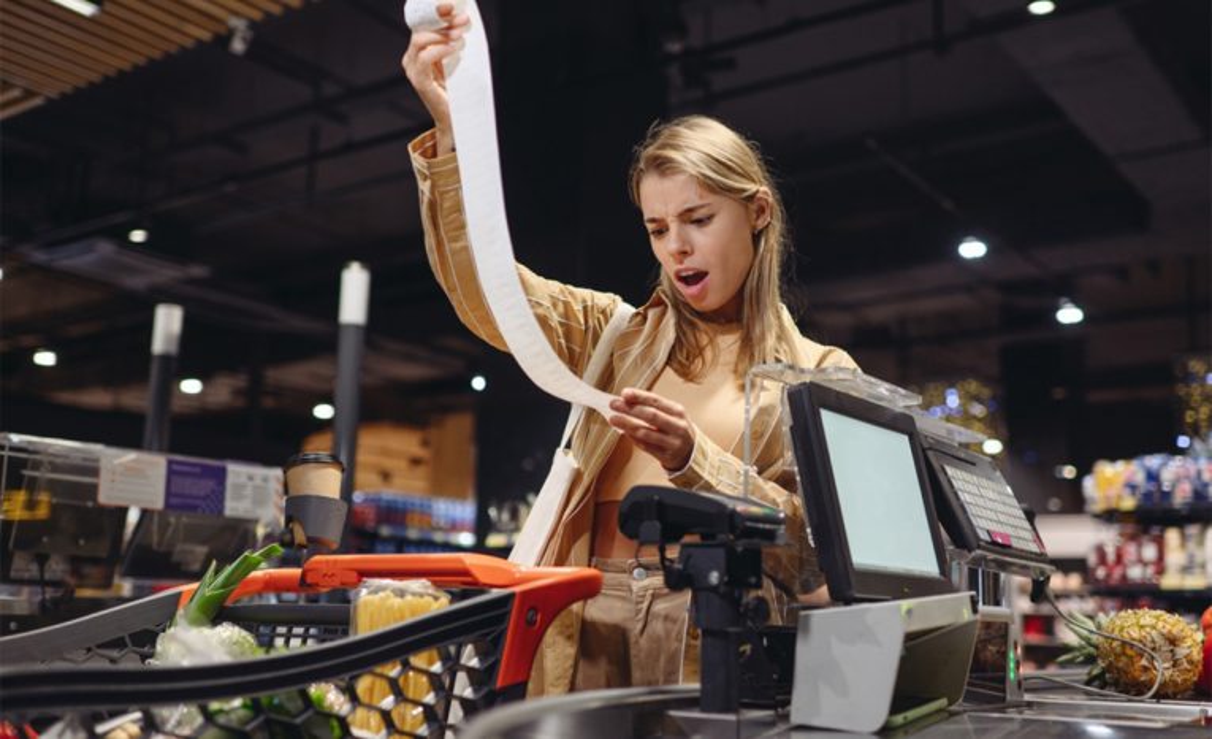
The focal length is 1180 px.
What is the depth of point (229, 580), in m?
1.352
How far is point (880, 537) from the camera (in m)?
1.202
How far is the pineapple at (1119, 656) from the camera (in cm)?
176.5
